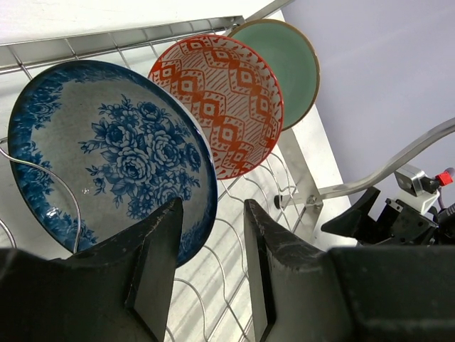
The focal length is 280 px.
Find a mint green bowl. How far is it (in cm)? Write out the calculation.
Position in the image: (291, 68)
Edge pixels: (258, 20), (309, 109)
Size in pixels = √((309 − 258)² + (109 − 20)²) = 103 px
Actual size ≈ 10.7 cm
Distance from the camera = focal length × actual size / size in pixels = 280 × 10.7 / 103 = 29.1 cm
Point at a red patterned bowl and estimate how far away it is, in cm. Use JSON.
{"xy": [220, 107], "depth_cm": 25.8}
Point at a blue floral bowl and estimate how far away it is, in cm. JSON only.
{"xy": [106, 157], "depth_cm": 18.6}
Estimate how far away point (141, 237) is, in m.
0.09
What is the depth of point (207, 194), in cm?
14.8
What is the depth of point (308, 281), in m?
0.04
